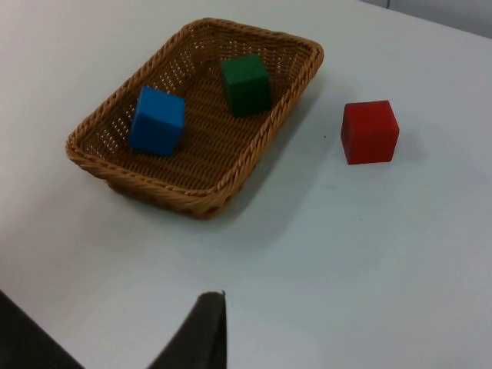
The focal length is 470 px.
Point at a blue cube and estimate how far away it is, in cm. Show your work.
Pixel: (156, 131)
Opposite edges: (149, 152), (166, 93)
Span in the image = √((166 − 149)² + (152 − 93)²) = 61 px
Physical span ≈ 6.9 cm
Depth = focal length × physical span ÷ span in the image = 470 × 6.9 ÷ 61 = 53.2 cm
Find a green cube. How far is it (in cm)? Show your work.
Pixel: (244, 74)
Opposite edges: (241, 57), (252, 113)
Span in the image = √((252 − 241)² + (113 − 57)²) = 57 px
Physical span ≈ 6.8 cm
Depth = focal length × physical span ÷ span in the image = 470 × 6.8 ÷ 57 = 56.1 cm
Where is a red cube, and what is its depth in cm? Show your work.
Pixel: (370, 126)
Opposite edges: (367, 102), (372, 162)
Span in the image = √((372 − 367)² + (162 − 102)²) = 60 px
Physical span ≈ 6.7 cm
Depth = focal length × physical span ÷ span in the image = 470 × 6.7 ÷ 60 = 52.5 cm
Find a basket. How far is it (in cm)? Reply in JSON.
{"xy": [194, 182], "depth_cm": 51.7}
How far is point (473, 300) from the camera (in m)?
0.42
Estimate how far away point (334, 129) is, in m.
0.58
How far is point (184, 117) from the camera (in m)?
0.59
